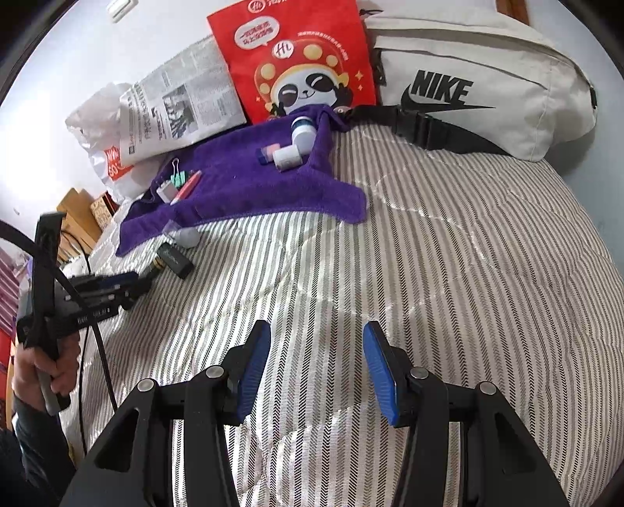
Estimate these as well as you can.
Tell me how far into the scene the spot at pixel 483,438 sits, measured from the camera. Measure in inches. 1.6 inches
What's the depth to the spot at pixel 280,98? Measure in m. 0.322 metres
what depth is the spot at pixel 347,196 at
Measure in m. 0.196 metres
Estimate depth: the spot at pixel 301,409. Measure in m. 0.126 metres
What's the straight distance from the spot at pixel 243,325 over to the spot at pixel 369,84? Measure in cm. 37.9 centimetres
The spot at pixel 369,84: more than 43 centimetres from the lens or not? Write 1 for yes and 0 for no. 0
